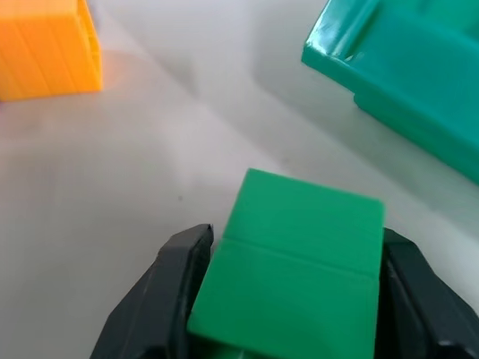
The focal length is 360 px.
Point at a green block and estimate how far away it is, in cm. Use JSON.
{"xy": [285, 310], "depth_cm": 6.6}
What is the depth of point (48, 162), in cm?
11.9
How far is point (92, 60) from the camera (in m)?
0.130
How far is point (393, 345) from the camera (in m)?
0.070
